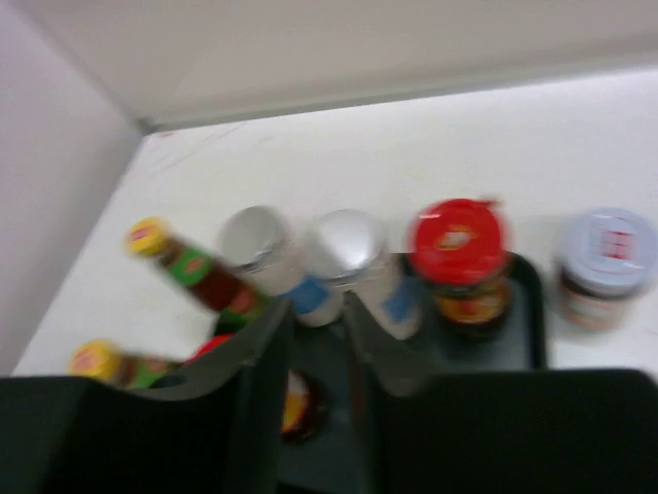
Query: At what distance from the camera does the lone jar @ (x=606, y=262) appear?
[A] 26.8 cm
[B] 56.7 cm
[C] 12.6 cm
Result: A
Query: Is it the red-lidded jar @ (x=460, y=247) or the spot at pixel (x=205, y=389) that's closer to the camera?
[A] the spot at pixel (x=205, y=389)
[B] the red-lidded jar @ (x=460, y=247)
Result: A
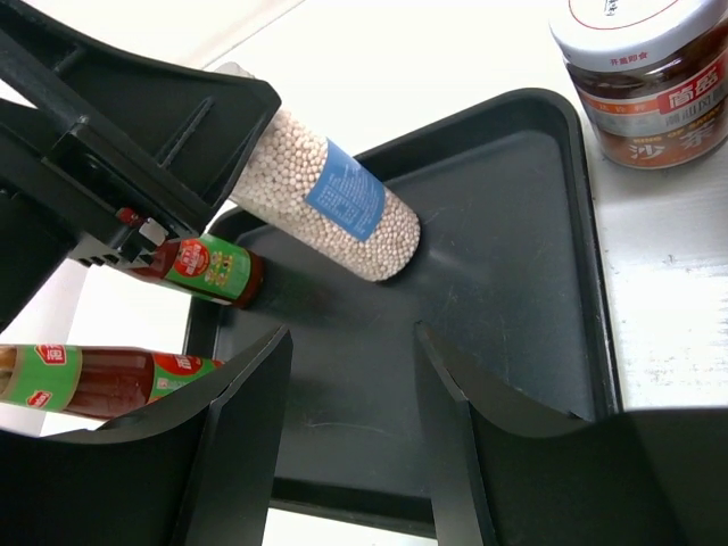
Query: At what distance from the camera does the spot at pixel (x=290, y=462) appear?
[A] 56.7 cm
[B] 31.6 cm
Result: B
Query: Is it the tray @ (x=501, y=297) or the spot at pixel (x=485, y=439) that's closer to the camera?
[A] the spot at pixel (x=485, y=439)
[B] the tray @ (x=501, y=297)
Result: A
